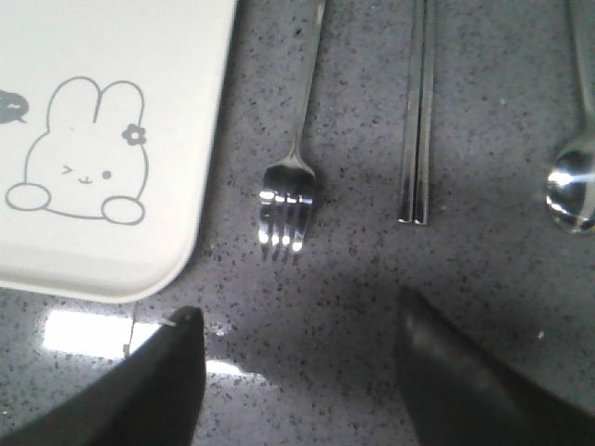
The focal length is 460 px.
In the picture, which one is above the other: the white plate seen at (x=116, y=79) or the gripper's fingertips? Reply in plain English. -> In the picture, the white plate seen at (x=116, y=79) is above the gripper's fingertips.
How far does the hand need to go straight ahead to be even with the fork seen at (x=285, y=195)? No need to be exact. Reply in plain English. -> The forward distance from the fingertips along the tool axis to the fork seen at (x=285, y=195) is 11 cm.
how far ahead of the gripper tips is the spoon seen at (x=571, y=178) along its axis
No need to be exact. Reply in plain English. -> The axial distance from the jaws to the spoon seen at (x=571, y=178) is 11 cm.
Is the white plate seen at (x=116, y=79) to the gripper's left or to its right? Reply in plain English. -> With the gripper as reference, the white plate seen at (x=116, y=79) sits to the left.
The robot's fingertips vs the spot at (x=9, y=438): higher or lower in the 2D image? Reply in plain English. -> The robot's fingertips are higher in the 2D image.
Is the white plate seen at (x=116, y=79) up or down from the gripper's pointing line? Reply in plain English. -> For pointing at the white plate seen at (x=116, y=79), the required vertical shift in the tool frame is up.
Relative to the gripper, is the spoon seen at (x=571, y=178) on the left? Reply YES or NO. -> NO.
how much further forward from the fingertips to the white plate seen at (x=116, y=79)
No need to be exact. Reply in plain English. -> Measured along the approach axis, the fingertips are short of the white plate seen at (x=116, y=79) by 14 cm.
